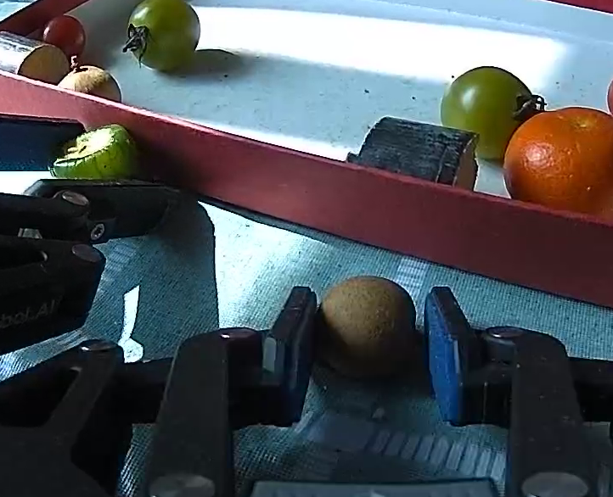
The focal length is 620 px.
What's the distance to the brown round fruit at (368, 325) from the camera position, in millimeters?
134 millimeters
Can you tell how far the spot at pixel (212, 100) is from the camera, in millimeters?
263 millimeters
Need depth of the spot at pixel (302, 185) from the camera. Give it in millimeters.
188 millimeters
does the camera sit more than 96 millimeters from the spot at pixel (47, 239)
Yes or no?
yes
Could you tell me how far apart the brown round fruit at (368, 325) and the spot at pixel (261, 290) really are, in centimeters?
5.9 centimeters
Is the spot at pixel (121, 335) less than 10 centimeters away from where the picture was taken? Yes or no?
no
